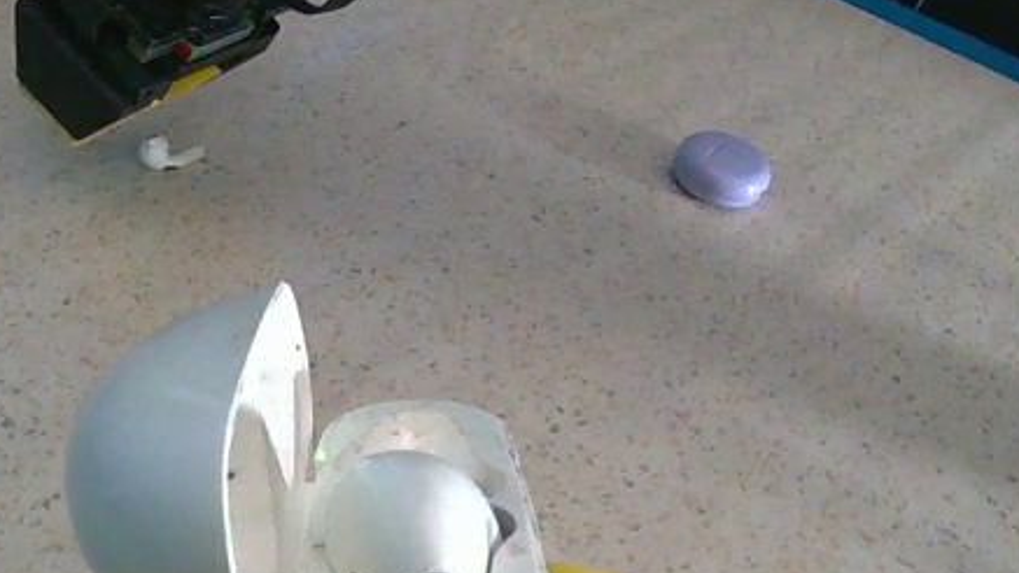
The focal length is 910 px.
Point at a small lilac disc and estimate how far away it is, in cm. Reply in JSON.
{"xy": [721, 168], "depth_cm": 46.1}
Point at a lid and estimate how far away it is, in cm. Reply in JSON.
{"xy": [187, 478], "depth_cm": 6.6}
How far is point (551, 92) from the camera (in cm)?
53.4
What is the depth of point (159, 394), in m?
0.070
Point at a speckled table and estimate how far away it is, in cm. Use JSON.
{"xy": [649, 380], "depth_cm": 37.6}
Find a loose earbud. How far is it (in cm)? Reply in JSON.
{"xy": [169, 154], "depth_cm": 44.4}
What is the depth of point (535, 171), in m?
0.475
